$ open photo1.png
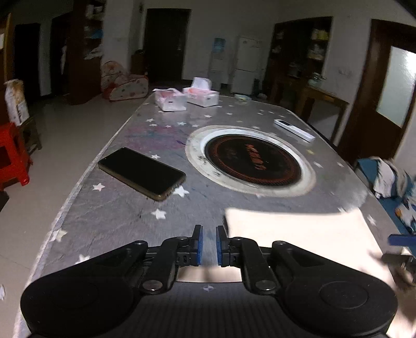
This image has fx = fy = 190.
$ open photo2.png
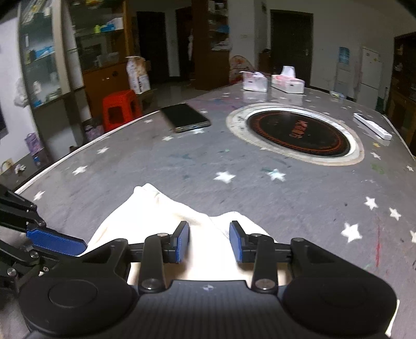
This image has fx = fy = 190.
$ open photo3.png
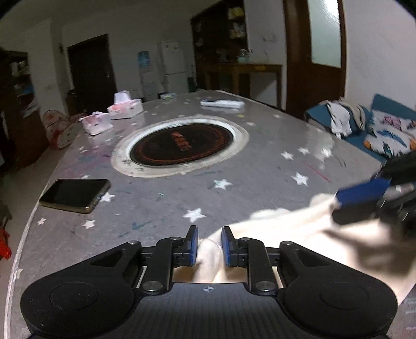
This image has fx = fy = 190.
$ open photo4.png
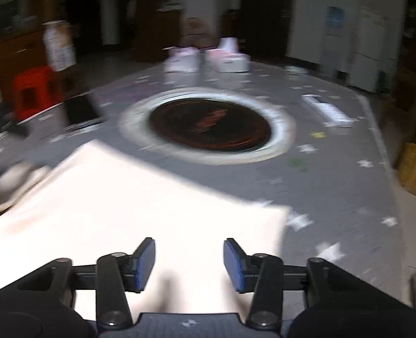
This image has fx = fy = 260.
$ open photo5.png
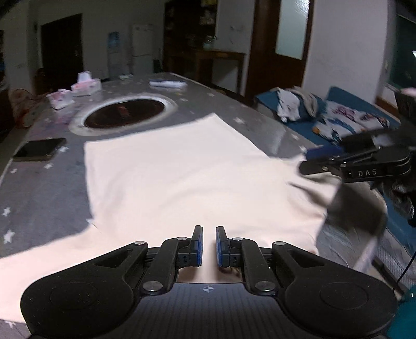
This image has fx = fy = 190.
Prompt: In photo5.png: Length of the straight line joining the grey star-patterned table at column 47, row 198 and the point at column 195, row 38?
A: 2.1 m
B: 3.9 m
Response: B: 3.9 m

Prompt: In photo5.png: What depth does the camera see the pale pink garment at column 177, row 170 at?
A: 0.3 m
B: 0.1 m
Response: A: 0.3 m

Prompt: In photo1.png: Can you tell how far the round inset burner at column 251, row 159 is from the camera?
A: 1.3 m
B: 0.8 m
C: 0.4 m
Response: C: 0.4 m

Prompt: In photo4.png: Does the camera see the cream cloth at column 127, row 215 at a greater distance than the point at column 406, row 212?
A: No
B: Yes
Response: A: No

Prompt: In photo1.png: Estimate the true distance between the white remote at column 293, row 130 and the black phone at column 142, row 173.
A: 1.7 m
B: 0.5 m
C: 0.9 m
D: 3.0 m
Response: B: 0.5 m

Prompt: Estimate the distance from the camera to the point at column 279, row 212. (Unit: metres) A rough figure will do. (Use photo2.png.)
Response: 0.2 m

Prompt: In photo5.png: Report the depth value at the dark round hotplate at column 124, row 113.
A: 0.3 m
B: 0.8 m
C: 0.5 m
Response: C: 0.5 m

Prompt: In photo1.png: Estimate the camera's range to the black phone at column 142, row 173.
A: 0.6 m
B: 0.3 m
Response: B: 0.3 m

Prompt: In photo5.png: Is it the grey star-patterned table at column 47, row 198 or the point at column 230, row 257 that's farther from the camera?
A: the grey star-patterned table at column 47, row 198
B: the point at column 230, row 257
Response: A: the grey star-patterned table at column 47, row 198

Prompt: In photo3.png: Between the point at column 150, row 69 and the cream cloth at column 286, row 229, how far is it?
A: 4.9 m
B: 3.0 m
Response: A: 4.9 m

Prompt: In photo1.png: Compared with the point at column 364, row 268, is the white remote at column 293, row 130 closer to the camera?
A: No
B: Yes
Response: A: No

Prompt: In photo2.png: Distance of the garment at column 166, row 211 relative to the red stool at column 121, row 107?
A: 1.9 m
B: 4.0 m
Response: A: 1.9 m

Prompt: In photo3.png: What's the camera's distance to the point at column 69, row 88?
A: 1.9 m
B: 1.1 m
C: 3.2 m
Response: C: 3.2 m

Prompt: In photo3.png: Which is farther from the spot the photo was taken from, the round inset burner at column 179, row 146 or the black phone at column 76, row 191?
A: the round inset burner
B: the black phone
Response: A: the round inset burner

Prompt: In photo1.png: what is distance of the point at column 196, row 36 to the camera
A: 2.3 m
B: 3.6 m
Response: B: 3.6 m

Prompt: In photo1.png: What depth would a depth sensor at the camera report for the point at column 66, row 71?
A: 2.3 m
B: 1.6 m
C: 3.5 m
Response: A: 2.3 m

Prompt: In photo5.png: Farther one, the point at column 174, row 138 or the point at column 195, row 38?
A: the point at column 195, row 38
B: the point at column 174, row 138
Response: A: the point at column 195, row 38

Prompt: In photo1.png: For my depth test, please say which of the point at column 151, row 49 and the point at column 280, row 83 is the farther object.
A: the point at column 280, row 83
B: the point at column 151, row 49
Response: B: the point at column 151, row 49

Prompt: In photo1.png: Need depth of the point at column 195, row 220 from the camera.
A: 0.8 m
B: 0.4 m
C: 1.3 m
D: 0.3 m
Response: D: 0.3 m

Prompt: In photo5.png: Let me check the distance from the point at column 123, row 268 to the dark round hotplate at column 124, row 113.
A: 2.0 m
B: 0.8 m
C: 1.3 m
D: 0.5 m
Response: D: 0.5 m

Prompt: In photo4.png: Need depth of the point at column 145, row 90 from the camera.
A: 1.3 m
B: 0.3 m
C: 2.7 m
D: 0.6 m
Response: D: 0.6 m

